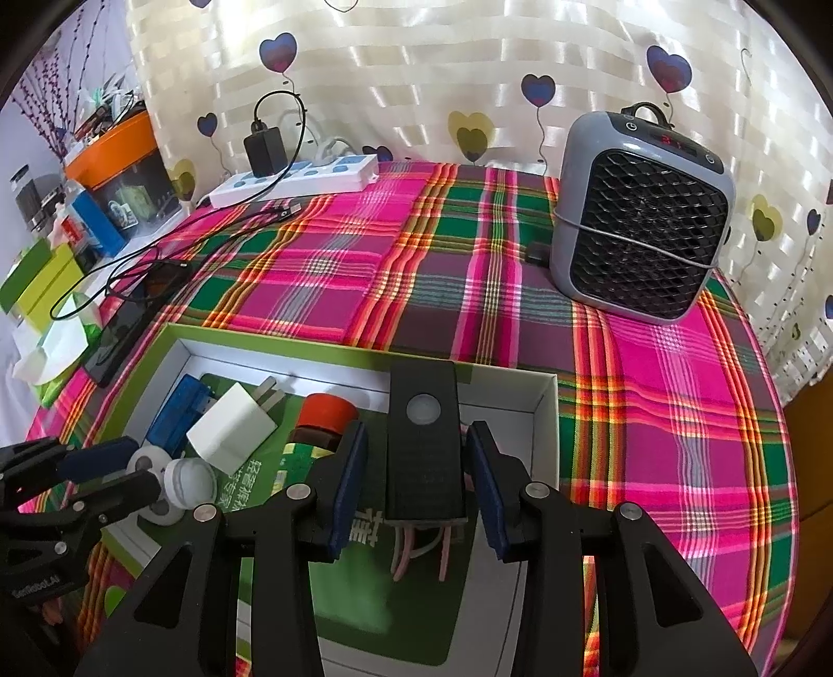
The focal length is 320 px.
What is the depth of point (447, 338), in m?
0.192
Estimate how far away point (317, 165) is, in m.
0.352
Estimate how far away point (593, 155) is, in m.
0.126
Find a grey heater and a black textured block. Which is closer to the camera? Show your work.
Grey heater: pixel (646, 200), depth ≈ 12.6 cm
Black textured block: pixel (426, 490), depth ≈ 9.9 cm
Compare the depths: 9.9 < 12.6
Closer: black textured block
